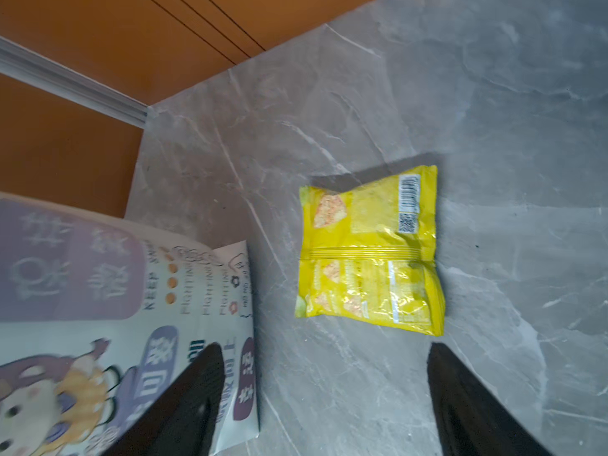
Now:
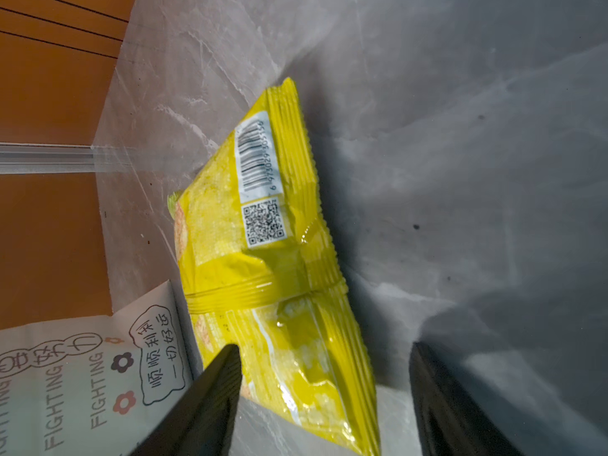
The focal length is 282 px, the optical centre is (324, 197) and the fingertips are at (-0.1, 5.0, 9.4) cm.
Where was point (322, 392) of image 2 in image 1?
[418, 306]
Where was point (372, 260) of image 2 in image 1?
[449, 256]
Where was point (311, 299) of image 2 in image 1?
[421, 264]
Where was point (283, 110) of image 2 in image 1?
[428, 178]
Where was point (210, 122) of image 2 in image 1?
[343, 154]
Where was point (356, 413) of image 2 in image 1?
[436, 316]
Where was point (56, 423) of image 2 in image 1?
[208, 301]
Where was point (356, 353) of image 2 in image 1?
[439, 292]
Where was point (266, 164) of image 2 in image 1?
[414, 198]
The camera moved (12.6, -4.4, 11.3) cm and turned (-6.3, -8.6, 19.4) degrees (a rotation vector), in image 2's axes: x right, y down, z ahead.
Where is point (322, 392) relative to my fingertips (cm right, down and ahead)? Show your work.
In image 1: (418, 306)
Lens distortion: small
With the camera's turn undone = (418, 306) rotated by (6.3, 8.6, -19.4) degrees = (491, 233)
Parallax in x = 491 - 322 = 169 px
Pixels from centre = 491 - 324 = 167 px
Depth = (focal length * move right - pixels from centre * move ahead) / parallax = (282 * 12.6 - 167 * 11.3) / 169 = (3553.2 - 1887.1) / 169 = 1666.1 / 169 = 9.9 cm
Right of the camera ~ -0.1 cm
Down from the camera ~ 6.4 cm
From the fingertips = (right, down, depth) - fingertips = (-0.1, 6.4, 9.9) - (-0.1, 5.0, 9.4) = (0.0, 1.4, 0.5) cm
Between the fingers? maybe
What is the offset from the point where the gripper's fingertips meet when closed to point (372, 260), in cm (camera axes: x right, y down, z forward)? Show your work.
In image 1: (449, 256)
Lens distortion: small
With the camera's turn undone = (449, 256) rotated by (6.3, 8.6, -19.4) degrees = (510, 173)
Parallax in x = 510 - 372 = 138 px
Pixels from centre = 510 - 324 = 186 px
Depth = (focal length * move right - pixels from centre * move ahead) / parallax = (282 * 12.6 - 186 * 11.3) / 138 = (3553.2 - 2101.8) / 138 = 1451.4 / 138 = 10.5 cm
Right of the camera = (x - centre x) * depth / focal length = (372 - 324) * 10.5 / 282 = 1.8 cm
Down from the camera = (y - centre y) * depth / focal length = (260 - 197) * 10.5 / 282 = 2.3 cm
From the fingertips = (right, down, depth) - fingertips = (1.8, 2.3, 10.5) - (-0.1, 5.0, 9.4) = (1.9, -2.7, 1.1) cm
Between the fingers? no
